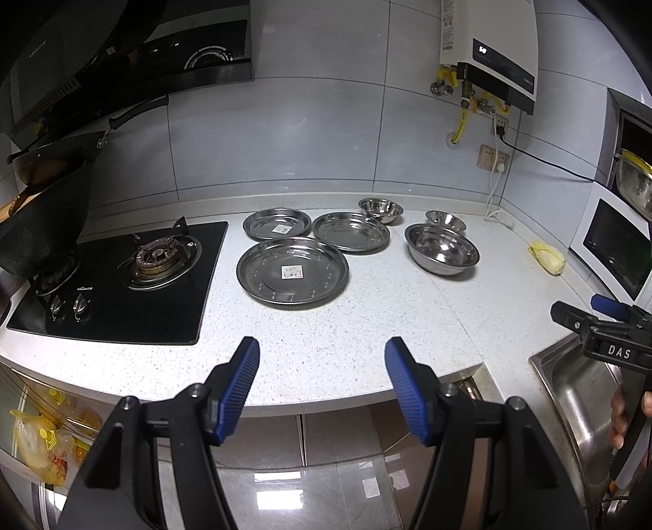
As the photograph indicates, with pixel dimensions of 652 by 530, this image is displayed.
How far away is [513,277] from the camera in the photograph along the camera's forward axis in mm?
526

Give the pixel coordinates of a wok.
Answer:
(45, 216)

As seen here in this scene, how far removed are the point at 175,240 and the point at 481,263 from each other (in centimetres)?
76.1

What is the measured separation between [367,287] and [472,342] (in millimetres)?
219

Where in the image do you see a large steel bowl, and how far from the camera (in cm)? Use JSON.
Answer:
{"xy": [441, 249], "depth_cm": 57.2}

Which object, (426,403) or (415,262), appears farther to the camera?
(415,262)

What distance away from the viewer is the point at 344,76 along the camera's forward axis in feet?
1.684

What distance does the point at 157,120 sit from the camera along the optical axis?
48.3 cm

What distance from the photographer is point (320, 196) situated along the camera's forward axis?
707 millimetres

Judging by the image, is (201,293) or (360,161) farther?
(360,161)

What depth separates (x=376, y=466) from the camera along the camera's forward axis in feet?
2.628

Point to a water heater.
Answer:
(489, 53)

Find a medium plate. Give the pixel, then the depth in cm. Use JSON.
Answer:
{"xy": [351, 231], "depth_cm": 62.7}

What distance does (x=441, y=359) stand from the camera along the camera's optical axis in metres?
0.338

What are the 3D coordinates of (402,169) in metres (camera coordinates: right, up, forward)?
(0.245, 0.327, 0.711)

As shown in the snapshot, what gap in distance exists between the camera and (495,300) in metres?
0.451

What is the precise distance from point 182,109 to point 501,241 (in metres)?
1.054

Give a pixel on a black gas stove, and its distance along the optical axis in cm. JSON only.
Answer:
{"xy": [122, 281], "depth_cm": 42.3}

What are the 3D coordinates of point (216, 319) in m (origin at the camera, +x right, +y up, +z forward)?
(-0.174, -0.073, 0.379)

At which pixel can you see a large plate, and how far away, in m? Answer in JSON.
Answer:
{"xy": [292, 271], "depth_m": 0.485}

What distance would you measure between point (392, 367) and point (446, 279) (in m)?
0.462

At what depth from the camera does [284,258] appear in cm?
51.8

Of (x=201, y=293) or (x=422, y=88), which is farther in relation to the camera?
(x=422, y=88)
